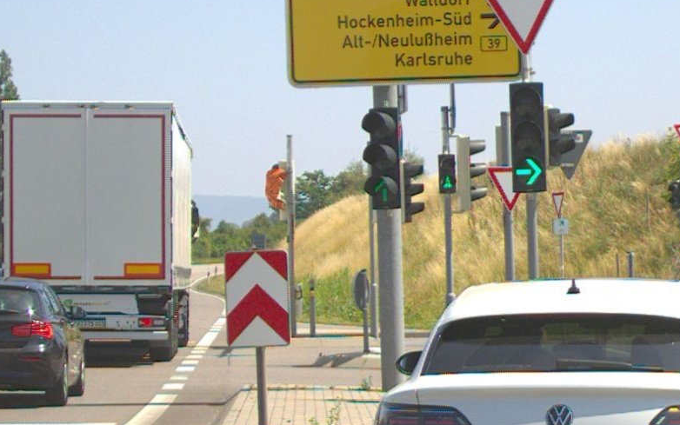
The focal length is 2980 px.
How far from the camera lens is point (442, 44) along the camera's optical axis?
3338 centimetres

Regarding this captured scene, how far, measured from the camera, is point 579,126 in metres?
31.0

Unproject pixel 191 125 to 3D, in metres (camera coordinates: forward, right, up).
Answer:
(44.48, -2.21, 1.28)

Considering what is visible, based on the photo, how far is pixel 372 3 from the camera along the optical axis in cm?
3342

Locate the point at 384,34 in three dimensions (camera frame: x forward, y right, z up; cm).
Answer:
(3339, 50, 197)

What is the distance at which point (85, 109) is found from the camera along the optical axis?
44.6 metres

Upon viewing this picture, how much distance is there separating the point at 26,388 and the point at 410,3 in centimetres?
607

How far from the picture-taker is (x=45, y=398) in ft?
104

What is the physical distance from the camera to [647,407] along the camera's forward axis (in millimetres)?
11937

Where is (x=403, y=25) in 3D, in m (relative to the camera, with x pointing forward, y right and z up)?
(33.40, 0.70, 2.07)

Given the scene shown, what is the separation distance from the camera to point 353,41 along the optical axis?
110 ft

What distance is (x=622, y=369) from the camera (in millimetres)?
11982

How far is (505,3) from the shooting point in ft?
110
